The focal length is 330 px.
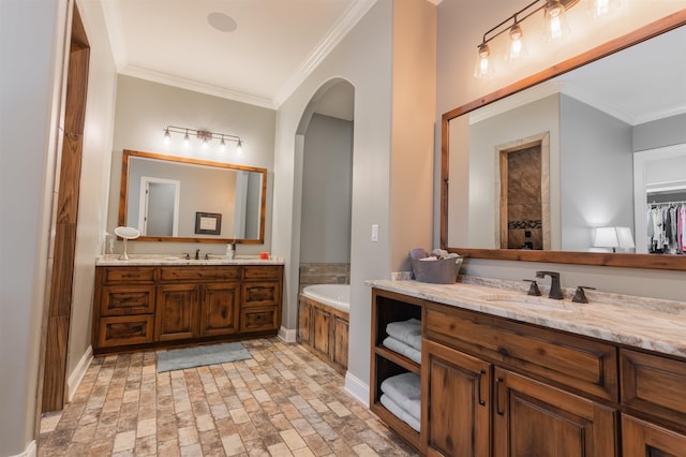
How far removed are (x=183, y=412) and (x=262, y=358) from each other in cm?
100

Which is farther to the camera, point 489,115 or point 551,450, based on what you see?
point 489,115

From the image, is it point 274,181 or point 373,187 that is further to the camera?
point 274,181

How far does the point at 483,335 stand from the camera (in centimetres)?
135

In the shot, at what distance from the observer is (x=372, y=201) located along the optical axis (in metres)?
2.38

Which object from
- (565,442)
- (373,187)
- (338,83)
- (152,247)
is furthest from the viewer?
(152,247)

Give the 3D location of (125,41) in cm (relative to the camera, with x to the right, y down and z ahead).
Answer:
(-204, -175, 313)

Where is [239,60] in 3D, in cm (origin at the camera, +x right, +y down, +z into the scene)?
(-106, -172, 341)

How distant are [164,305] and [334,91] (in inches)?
108

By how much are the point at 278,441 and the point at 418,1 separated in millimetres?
2965

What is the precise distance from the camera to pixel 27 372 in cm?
146

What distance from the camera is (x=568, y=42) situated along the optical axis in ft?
5.46

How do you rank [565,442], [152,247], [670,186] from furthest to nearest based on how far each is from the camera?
[152,247] → [670,186] → [565,442]

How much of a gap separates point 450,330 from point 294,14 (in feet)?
8.68

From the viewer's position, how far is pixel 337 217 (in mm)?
4230

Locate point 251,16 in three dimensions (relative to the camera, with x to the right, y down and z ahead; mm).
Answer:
(-753, -1739, 2740)

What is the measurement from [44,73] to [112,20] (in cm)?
176

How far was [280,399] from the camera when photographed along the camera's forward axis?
2.29 metres

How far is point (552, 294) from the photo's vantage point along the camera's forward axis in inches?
61.7

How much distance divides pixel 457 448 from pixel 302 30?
10.4 ft

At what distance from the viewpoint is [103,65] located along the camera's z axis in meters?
2.79

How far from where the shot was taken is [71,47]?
221cm

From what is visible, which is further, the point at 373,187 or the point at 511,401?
the point at 373,187
